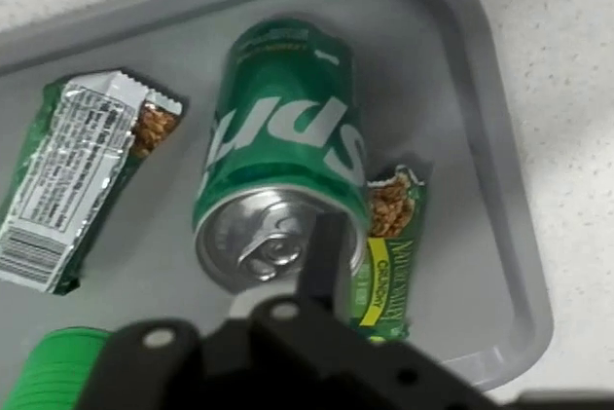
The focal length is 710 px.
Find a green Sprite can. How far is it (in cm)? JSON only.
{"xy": [282, 168], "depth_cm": 21.3}
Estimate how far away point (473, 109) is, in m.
0.322
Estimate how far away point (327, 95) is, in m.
0.249
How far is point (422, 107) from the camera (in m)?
0.325
